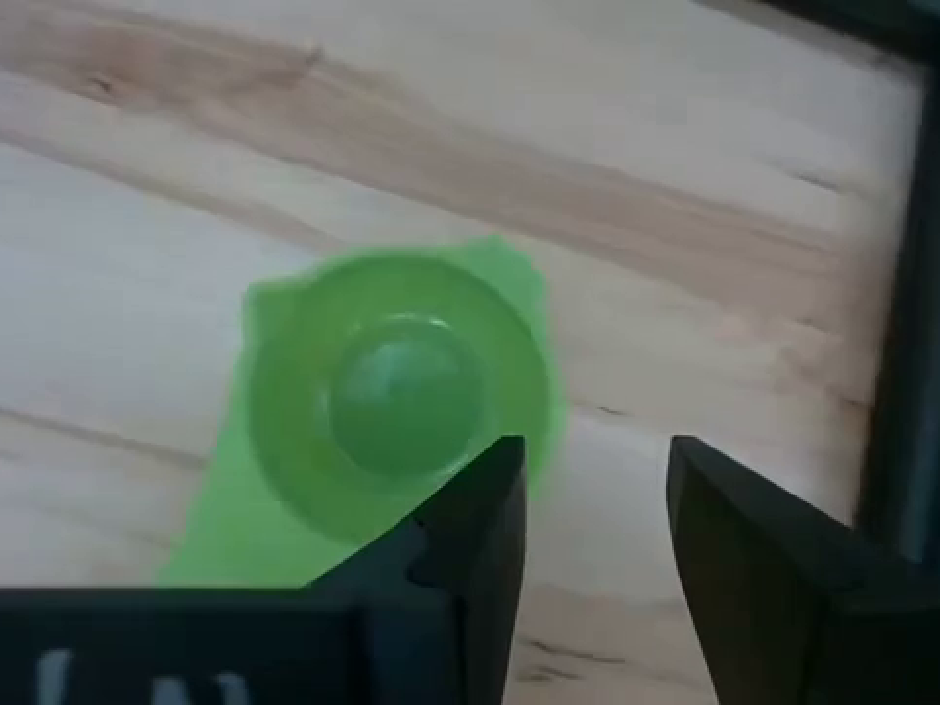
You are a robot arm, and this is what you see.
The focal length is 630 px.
### If the image were displayed upside down on a monitor, which of the black frame rail at x=933, y=294 or the green cup at x=394, y=410 would a viewer see further down the screen? Format: JSON
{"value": "the black frame rail"}

### After turning the image a quarter turn counterclockwise, would the green cup at x=394, y=410 sit below or above the black frame rail at x=933, y=294? Format: JSON
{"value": "below"}

### To make the green cup at x=394, y=410's bounding box enclose the black frame rail at x=933, y=294 as well, do you extend it on the left or right side? Format: JSON
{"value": "right"}

